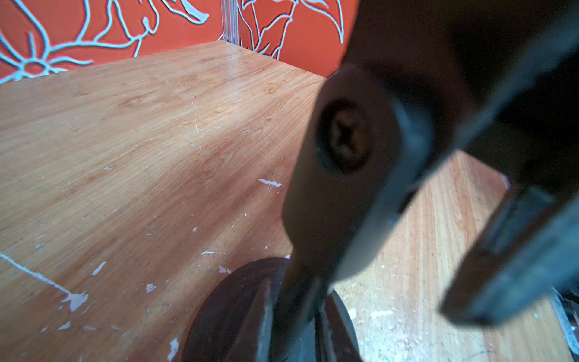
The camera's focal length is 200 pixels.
So is the pole located at x=254, y=332 left of the fingers, or right of them?
left
